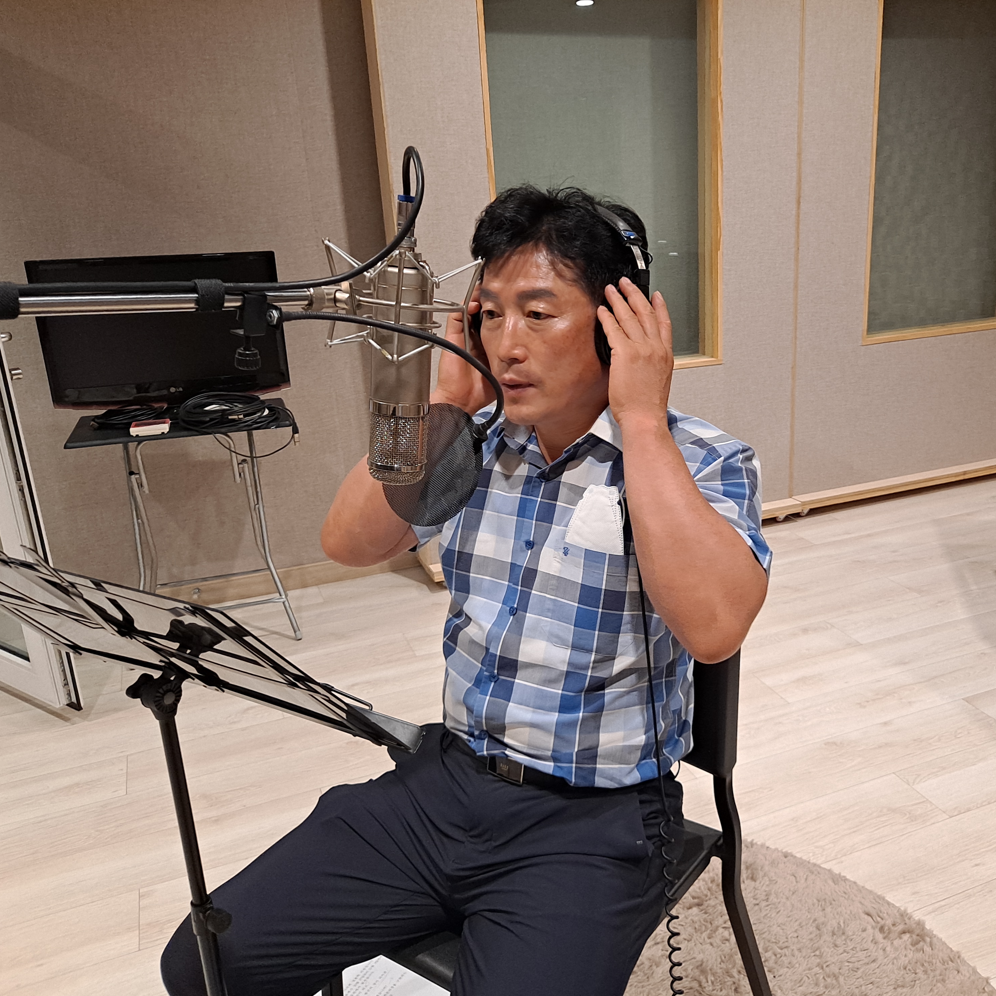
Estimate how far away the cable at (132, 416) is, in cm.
281.2
